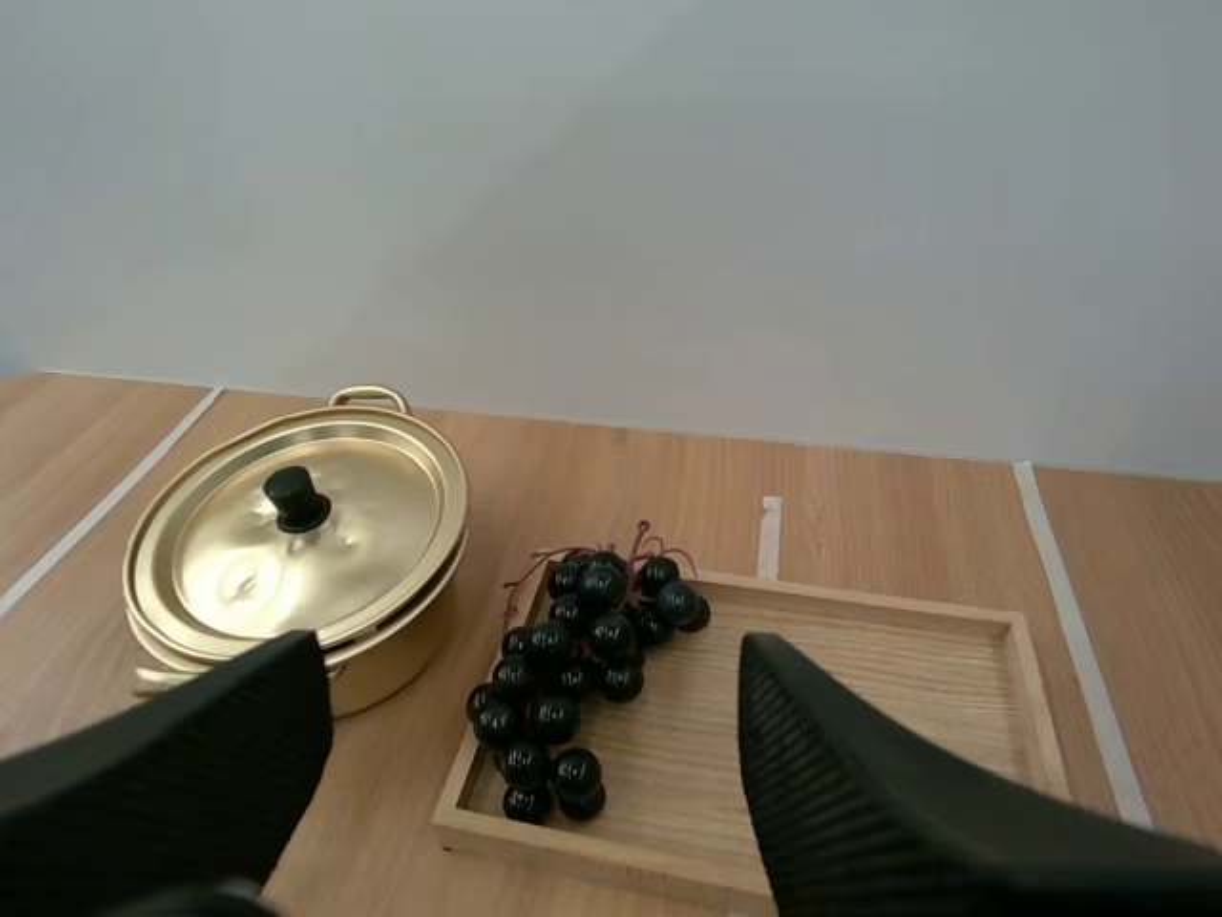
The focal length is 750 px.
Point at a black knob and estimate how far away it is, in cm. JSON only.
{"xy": [302, 507], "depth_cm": 36.0}
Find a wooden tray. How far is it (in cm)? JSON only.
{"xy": [951, 669], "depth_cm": 37.0}
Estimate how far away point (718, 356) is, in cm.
48.8
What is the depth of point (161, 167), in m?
0.48
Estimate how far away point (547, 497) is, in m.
0.49
